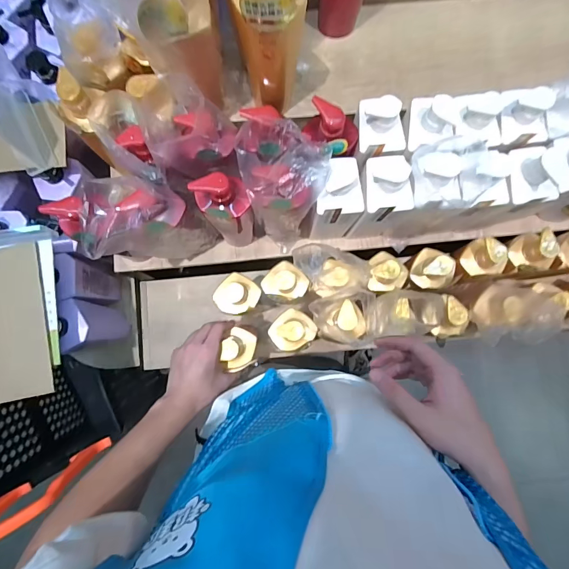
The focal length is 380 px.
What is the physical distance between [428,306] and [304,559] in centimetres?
49.0

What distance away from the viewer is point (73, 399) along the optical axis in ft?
4.55

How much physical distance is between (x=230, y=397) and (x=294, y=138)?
0.39 meters

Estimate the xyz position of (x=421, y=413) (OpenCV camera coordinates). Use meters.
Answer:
(0.145, 0.137, 0.399)

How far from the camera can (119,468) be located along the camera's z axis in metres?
0.46

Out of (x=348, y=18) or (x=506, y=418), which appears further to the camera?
(x=506, y=418)

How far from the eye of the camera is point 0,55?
2.190ft

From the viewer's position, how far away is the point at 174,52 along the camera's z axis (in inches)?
17.74

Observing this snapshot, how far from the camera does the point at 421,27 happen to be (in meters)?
0.65

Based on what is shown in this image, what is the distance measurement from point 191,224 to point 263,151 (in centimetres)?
15.6

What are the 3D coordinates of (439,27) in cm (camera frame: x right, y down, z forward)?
(26.9, -44.6, 65.2)

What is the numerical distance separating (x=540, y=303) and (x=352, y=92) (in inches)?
18.46

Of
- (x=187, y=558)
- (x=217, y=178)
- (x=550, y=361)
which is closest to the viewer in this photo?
(x=187, y=558)

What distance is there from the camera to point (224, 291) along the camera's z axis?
63.9cm

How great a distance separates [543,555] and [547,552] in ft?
0.07

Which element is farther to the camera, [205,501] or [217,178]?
[217,178]

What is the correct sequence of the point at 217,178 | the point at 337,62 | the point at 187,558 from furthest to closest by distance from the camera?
the point at 337,62
the point at 217,178
the point at 187,558

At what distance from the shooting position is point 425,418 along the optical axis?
0.40 m

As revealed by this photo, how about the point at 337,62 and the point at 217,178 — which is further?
the point at 337,62

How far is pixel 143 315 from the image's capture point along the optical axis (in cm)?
85.4

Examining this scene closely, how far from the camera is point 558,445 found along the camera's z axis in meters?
1.61

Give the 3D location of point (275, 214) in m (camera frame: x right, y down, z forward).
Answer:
(-0.014, -0.105, 0.565)
